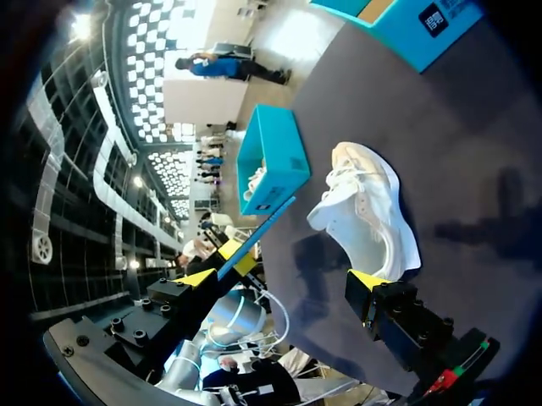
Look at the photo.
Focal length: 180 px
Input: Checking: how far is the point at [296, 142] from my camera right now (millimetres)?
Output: Estimated at 551 mm.
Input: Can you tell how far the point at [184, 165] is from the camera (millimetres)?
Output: I'd estimate 6291 mm.
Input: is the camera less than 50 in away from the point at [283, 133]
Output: yes
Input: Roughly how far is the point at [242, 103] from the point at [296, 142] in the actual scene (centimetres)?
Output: Looks like 564.9 cm.
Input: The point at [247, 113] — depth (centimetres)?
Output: It's roughly 432.3 cm from the lens.
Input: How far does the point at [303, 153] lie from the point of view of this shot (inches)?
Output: Approximately 21.4 in.
